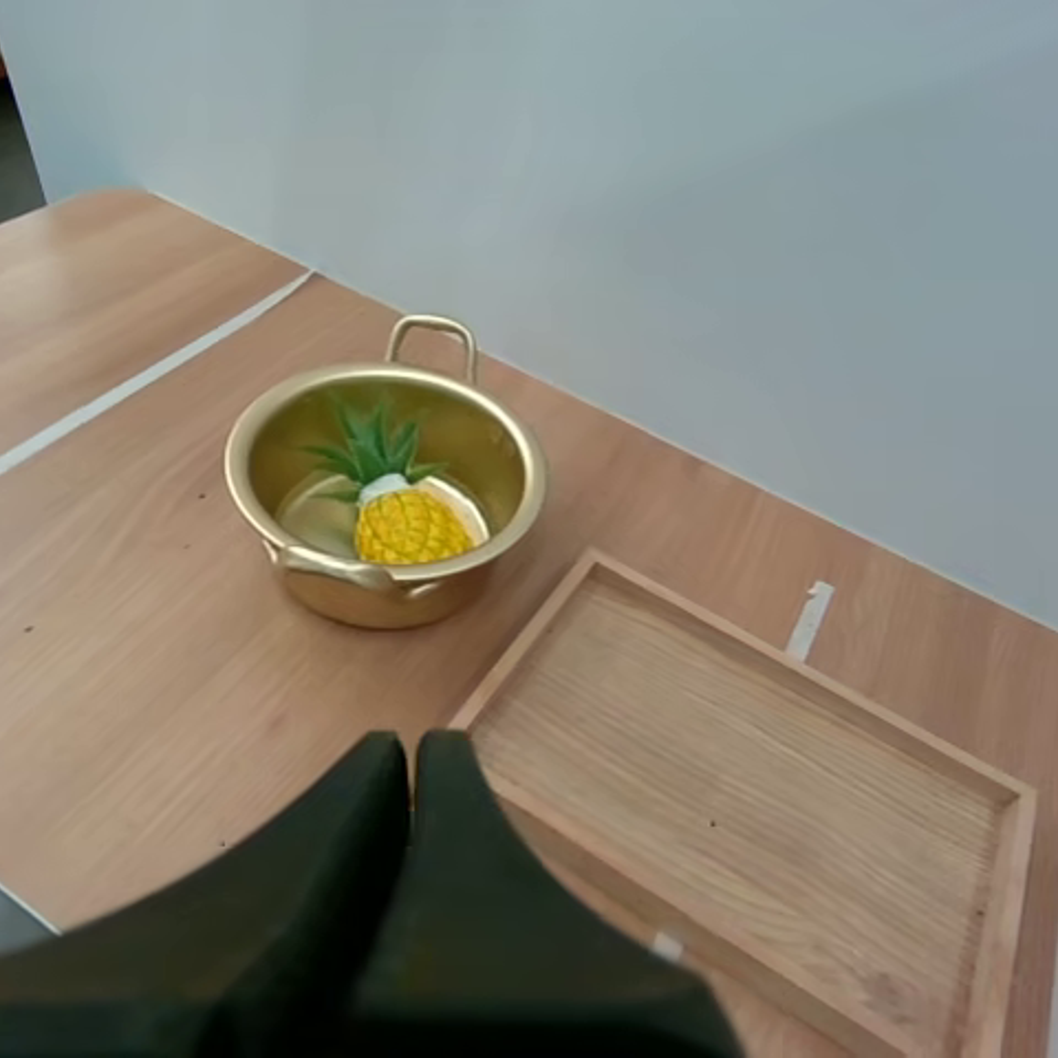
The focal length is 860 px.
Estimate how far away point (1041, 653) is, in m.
0.521
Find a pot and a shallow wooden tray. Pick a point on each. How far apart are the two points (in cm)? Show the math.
Pot: at (494, 479), depth ≈ 50.1 cm
Shallow wooden tray: at (735, 805), depth ≈ 40.9 cm
Difference across the image ≈ 20.1 cm
Depth difference = 50.1 − 40.9 = 9.2 cm
Distance = √(difference across the image² + depth difference²) = √(20.1² + 9.2²) = 22.1 cm
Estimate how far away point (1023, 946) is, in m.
0.392
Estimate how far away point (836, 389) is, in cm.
51.6
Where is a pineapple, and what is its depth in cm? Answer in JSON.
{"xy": [406, 527], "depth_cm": 43.8}
